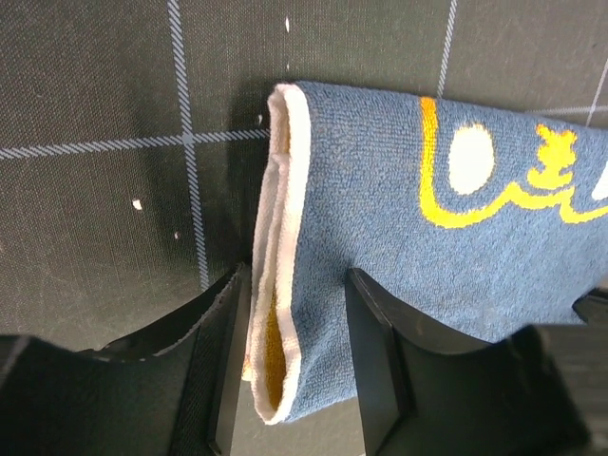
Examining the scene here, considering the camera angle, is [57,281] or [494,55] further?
[494,55]

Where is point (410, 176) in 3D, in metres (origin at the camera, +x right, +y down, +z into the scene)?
(0.039, -0.020, 0.138)

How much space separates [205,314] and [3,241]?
2.85 inches

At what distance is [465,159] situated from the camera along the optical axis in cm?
14.7

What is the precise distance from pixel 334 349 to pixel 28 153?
0.415 ft

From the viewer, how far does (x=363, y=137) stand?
12.2 centimetres

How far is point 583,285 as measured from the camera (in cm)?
25.0

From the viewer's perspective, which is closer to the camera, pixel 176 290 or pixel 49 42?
pixel 49 42

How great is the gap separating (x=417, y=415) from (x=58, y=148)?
0.117 metres

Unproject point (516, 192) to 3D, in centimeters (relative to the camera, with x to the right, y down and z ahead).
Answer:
(9.6, -1.7, 16.9)

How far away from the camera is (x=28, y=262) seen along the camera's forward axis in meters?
0.118

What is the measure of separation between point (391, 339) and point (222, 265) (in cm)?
8.6

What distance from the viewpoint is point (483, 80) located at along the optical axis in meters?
0.163

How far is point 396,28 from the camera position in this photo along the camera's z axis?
0.137 meters

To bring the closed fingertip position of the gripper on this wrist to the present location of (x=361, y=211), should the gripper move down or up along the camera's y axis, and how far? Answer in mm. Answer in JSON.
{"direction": "up", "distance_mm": 25}

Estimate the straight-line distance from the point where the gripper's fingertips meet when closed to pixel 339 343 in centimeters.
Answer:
3.5

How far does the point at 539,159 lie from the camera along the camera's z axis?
16.5cm

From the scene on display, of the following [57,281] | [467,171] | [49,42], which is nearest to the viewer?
[49,42]

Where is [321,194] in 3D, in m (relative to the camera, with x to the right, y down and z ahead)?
(0.005, -0.012, 0.123)

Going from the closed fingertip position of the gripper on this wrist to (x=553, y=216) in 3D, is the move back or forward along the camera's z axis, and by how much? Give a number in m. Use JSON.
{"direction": "forward", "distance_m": 0.042}

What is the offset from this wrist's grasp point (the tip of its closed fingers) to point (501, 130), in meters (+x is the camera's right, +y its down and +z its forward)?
(0.083, -0.059, 0.001)

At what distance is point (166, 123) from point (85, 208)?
0.123 ft

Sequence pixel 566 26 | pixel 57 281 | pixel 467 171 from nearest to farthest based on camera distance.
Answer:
pixel 57 281, pixel 467 171, pixel 566 26

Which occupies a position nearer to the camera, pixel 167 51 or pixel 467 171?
pixel 167 51

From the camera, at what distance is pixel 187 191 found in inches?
5.11

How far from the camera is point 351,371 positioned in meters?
0.165

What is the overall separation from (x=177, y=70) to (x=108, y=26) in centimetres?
2.1
